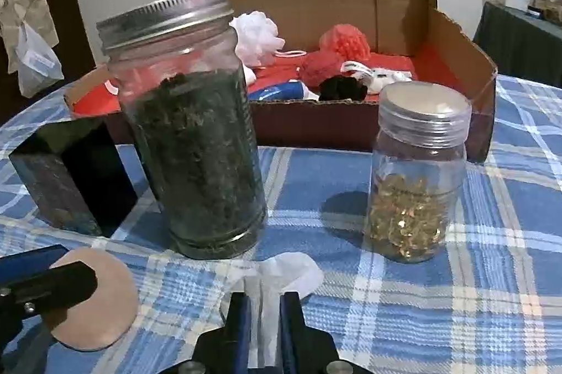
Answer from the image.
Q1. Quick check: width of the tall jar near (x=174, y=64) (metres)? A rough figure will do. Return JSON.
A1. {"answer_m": 0.05}

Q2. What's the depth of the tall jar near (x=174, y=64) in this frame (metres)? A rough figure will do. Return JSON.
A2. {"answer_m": 0.11}

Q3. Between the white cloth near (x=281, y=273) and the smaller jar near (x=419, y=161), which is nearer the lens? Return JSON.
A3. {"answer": "smaller jar"}

